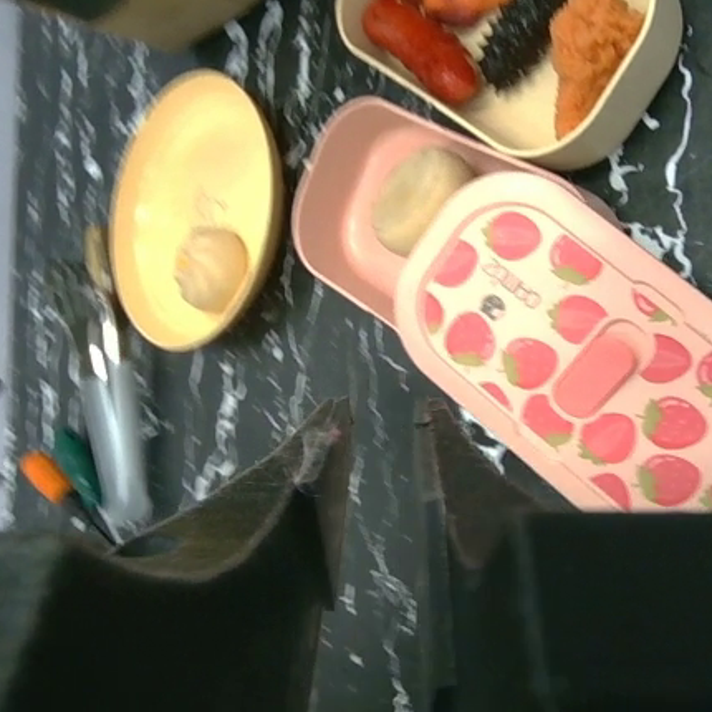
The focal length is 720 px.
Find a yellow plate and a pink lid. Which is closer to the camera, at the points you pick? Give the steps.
Yellow plate: pixel (201, 179), depth: about 54.3 cm
Pink lid: pixel (626, 386), depth: about 28.9 cm
Comparison: 28.9 < 54.3
Answer: pink lid
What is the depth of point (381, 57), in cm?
40.0
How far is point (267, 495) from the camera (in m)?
0.098
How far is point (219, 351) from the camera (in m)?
0.525
